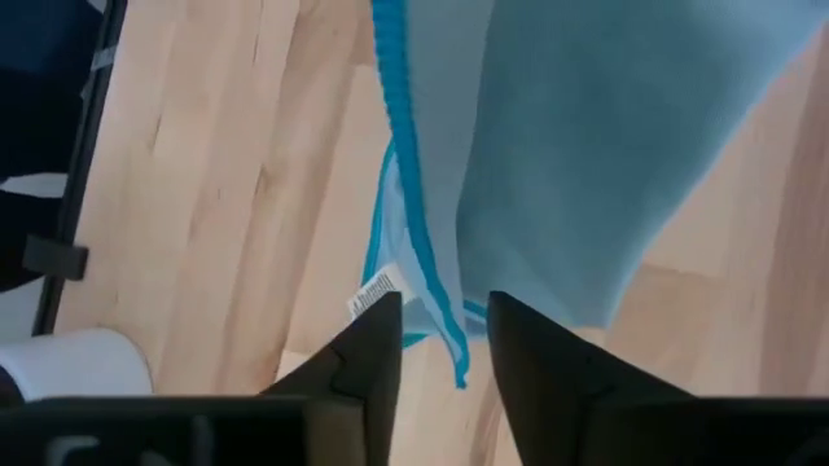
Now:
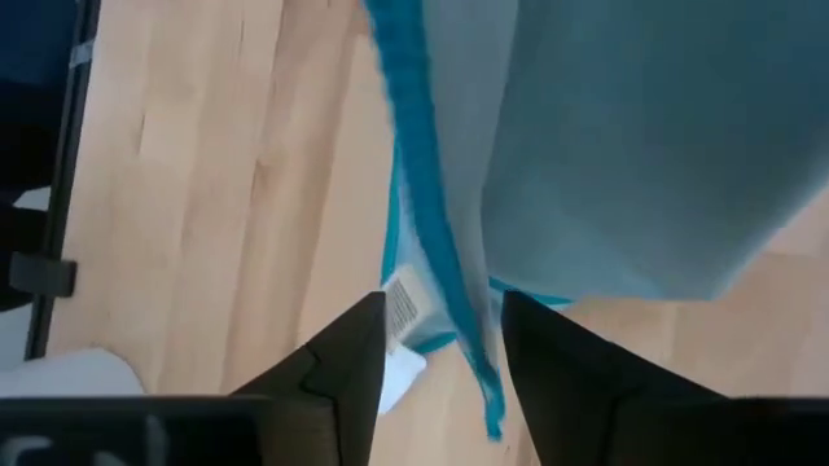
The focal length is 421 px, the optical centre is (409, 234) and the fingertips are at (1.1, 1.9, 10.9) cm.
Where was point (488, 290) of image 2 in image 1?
[461, 297]
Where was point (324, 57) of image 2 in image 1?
[329, 77]
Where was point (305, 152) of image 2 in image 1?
[306, 161]
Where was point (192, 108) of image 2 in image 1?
[206, 114]
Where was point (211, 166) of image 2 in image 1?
[220, 169]
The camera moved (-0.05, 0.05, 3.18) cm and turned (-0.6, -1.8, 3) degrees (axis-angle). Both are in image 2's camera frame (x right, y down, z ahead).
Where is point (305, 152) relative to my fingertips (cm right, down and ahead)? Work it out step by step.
Same point in image 1: (306, 161)
Lens distortion: small
Without the rotation = (306, 161) rotated by (0.6, 1.8, -3) degrees = (316, 162)
Disparity in x = 316 - 305 = 11 px
Pixels from centre = 316 - 409 = -93 px
Depth = (focal length · move right - pixels from centre · move ahead) / disparity = (421 · (-0.05) - (-93) · 3.18) / 11 = (-21.05 - (-295.74)) / 11 = 274.69 / 11 = 25.0 cm
Right of the camera = (x - centre x) · depth / focal length = (305 - 409) · 25.0 / 421 = -6.2 cm
Down from the camera = (y - centre y) · depth / focal length = (152 - 234) · 25.0 / 421 = -4.9 cm
From the fingertips = (right, down, depth) - fingertips = (-6.2, -4.9, 25.0) - (1.1, 1.9, 10.9) = (-7.3, -6.8, 14.1) cm
Is that point where the fingertips would close? no
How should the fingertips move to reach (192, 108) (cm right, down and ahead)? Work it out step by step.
Same point in image 1: (206, 114)
Lens distortion: small
Without the rotation = (206, 114) rotated by (0.6, 1.8, -3) degrees = (215, 121)
Disparity in x = 215 - 192 = 23 px
Pixels from centre = 215 - 409 = -194 px
Depth = (focal length · move right - pixels from centre · move ahead) / disparity = (421 · (-0.05) - (-194) · 3.18) / 23 = (-21.05 - (-616.92)) / 23 = 595.87 / 23 = 25.9 cm
Right of the camera ≈ -13.5 cm
Down from the camera ≈ -7.9 cm
From the fingertips = (right, down, depth) - fingertips = (-13.5, -7.9, 25.9) - (1.1, 1.9, 10.9) = (-14.6, -9.8, 15.0) cm
Is that point where the fingertips would close? no
